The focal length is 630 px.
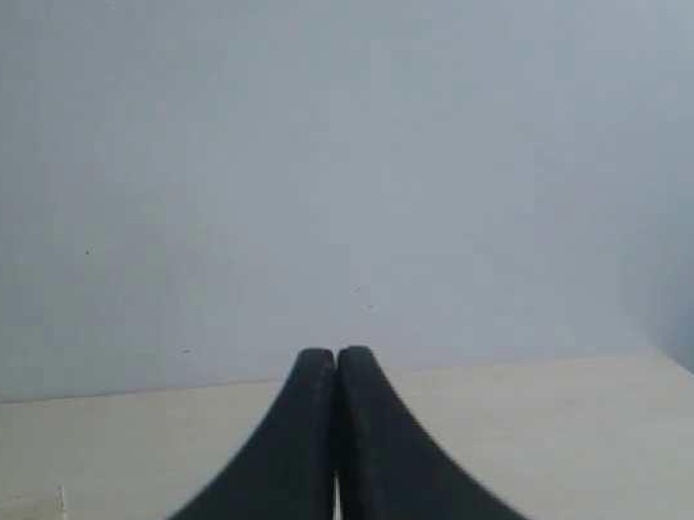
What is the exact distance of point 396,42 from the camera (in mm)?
612

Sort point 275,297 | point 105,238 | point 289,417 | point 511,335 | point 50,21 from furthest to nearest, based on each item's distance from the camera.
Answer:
point 511,335
point 275,297
point 105,238
point 50,21
point 289,417

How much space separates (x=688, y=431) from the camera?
59.4 centimetres

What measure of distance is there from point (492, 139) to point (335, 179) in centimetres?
16.9

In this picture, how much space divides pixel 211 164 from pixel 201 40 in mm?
120

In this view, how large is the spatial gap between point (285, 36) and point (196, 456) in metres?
0.401

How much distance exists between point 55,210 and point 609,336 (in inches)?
24.38

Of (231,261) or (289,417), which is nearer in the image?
(289,417)

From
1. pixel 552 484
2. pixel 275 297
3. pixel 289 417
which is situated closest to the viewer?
pixel 289 417

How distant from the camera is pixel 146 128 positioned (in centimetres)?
61.0

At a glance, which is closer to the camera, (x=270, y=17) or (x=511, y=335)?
(x=270, y=17)

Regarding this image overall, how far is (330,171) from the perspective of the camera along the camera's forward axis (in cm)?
64.6

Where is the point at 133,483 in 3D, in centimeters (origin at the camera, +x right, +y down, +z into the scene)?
(-18.0, 18.8, 54.4)

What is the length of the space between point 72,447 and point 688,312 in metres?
0.671

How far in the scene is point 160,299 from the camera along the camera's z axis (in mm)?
672

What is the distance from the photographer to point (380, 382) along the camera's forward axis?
0.338 feet

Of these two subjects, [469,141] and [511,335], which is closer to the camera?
[469,141]

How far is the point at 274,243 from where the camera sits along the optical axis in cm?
66.5

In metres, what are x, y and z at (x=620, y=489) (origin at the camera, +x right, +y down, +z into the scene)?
(0.213, 0.179, 0.516)

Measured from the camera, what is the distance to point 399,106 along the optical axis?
2.074 ft

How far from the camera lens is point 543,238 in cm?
69.6

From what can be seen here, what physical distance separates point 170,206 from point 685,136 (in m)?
0.544

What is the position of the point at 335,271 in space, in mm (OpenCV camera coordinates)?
(-13, 12, 683)
